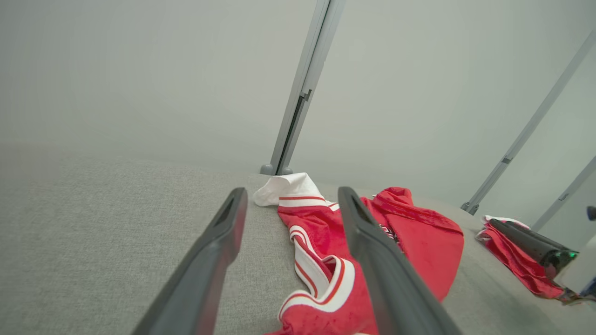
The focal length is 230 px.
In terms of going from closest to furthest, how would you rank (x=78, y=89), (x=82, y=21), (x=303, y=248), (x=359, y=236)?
(x=359, y=236)
(x=303, y=248)
(x=82, y=21)
(x=78, y=89)

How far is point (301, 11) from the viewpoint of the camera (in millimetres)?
561

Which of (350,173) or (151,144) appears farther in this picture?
(350,173)

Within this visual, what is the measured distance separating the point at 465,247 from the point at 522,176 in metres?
1.095

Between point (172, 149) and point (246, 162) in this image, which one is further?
point (246, 162)

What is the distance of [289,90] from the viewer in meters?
0.654

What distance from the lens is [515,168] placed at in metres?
1.068

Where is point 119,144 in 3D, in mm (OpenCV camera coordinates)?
(-490, -94, 613)

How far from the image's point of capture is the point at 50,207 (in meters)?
0.218

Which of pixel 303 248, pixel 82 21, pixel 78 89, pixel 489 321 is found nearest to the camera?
pixel 303 248

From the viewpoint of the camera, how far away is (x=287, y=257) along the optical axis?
0.250 meters

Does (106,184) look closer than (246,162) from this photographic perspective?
Yes

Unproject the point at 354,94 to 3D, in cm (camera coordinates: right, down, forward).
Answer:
(17.4, -26.2, 70.7)

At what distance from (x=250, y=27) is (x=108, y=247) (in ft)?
1.837

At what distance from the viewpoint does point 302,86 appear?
0.663m

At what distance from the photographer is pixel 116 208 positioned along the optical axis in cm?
24.1

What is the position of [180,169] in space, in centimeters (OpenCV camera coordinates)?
(-18.7, -1.4, 36.2)

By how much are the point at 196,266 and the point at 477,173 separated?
129.2 cm

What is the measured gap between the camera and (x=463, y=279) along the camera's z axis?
31.6cm

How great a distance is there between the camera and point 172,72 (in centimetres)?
55.9

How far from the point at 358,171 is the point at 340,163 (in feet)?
0.293

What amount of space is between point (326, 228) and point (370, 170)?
654 mm

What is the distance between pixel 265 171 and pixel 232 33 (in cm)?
39.6
